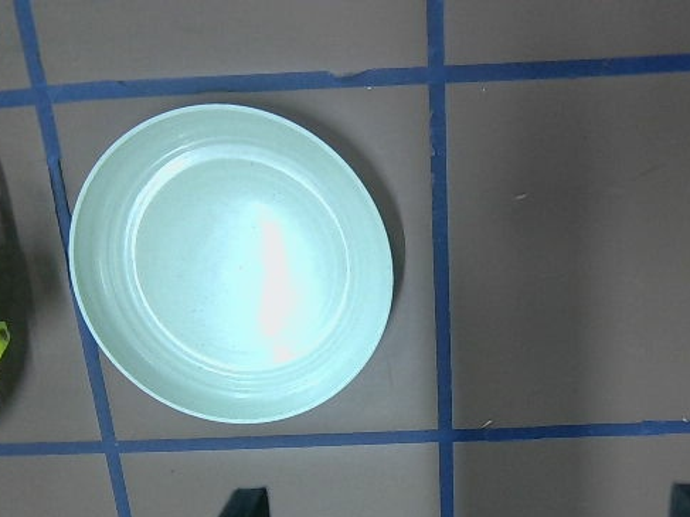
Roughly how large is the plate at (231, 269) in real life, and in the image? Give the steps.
True size ≈ 19.8 cm
Edge pixels: (70, 263), (391, 263)
Size in the image = 391 - 70 = 321 px
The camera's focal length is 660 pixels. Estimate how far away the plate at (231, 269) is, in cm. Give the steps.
Depth = focal length * true size / size in the image = 660 * 19.8 / 321 = 40.7 cm
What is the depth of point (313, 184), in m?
0.404
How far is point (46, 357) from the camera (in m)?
0.452
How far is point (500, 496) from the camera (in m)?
0.484
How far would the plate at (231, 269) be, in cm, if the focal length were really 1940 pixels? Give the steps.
Depth = focal length * true size / size in the image = 1940 * 19.8 / 321 = 119.7 cm
